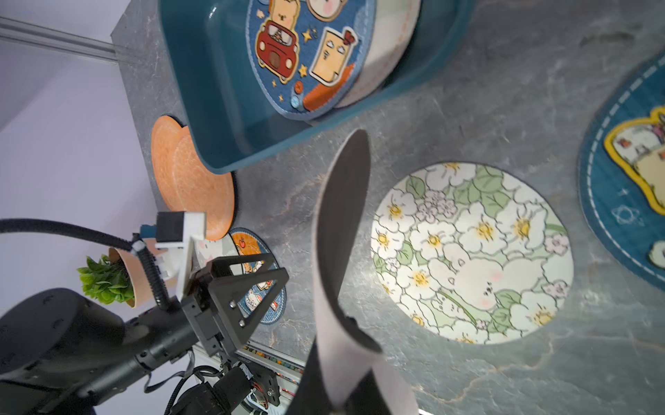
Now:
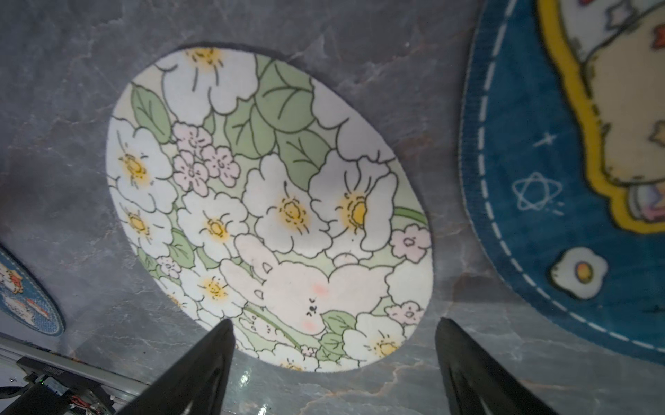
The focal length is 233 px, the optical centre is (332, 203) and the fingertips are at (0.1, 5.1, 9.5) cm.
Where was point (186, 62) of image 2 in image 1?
[441, 167]
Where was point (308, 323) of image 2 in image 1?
[484, 301]
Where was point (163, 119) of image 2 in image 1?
[421, 188]
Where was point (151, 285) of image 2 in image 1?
[371, 278]
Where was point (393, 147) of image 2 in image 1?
[544, 197]
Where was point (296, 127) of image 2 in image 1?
[492, 190]
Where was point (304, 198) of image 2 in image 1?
[492, 222]
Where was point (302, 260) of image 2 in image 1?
[486, 257]
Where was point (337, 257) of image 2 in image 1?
[510, 253]
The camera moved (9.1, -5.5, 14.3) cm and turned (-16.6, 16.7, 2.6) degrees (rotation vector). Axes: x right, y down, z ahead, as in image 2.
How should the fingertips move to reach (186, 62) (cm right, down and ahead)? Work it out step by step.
Same point in image 1: (441, 167)
Lens distortion: small
Corrected for the turn = (441, 167) rotated by (16.6, -16.7, -2.6) degrees = (369, 95)
Disparity in x = 369 - 186 = 183 px
Pixels from centre = 369 - 332 = 37 px
Depth = (focal length × move right - pixels from centre × move ahead) / disparity = (233 × 9.1 - 37 × 14.3) / 183 = (2120.3 - 529.1) / 183 = 1591.2 / 183 = 8.7 cm
Right of the camera ≈ -5.4 cm
Down from the camera ≈ -4.9 cm
From the fingertips = (right, down, depth) - fingertips = (-5.4, -4.9, 8.7) - (0.1, 5.1, 9.5) = (-5.5, -10.0, -0.8) cm
Between the fingers? no
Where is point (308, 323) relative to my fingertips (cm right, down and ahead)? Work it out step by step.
Same point in image 1: (484, 301)
Lens distortion: small
Corrected for the turn = (484, 301) rotated by (16.6, -16.7, -2.6) degrees = (396, 217)
Disparity in y = 217 - 323 = -106 px
Pixels from centre = 217 - 203 = 14 px
Depth = (focal length × move down - pixels from centre × move ahead) / disparity = (233 × (-5.5) - 14 × 14.3) / (-106) = (-1281.5 - 200.2) / (-106) = -1481.7 / (-106) = 14.0 cm
Right of the camera ≈ -1.4 cm
Down from the camera ≈ 6.7 cm
From the fingertips = (right, down, depth) - fingertips = (-1.4, 6.7, 14.0) - (0.1, 5.1, 9.5) = (-1.5, 1.6, 4.5) cm
Between the fingers? no
